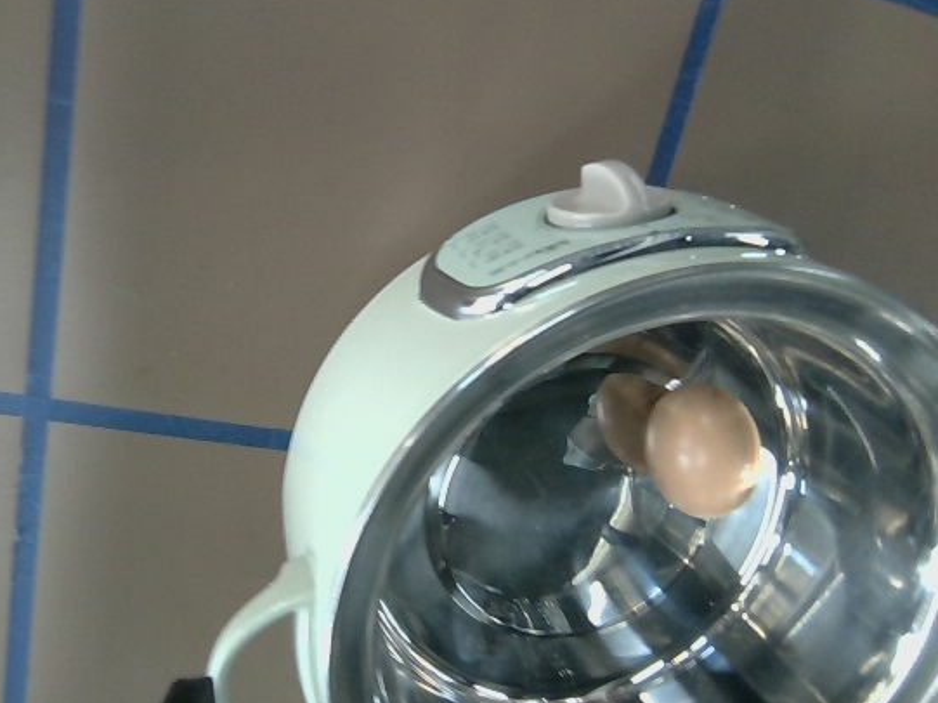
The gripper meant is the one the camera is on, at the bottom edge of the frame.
1. I need to line up with the egg seen at x=701, y=431. How far sideways? I need it in inches. A rough figure will do.
Estimate: 4 inches to the right.
2. image from the wrist: is it up or down to get on the egg seen at x=701, y=431
Up, in the camera frame.
3. How far ahead of your fingertips is the egg seen at x=701, y=431, counting only the way the gripper faces? I need it in inches. A rough figure will do.
Around 5 inches to go.
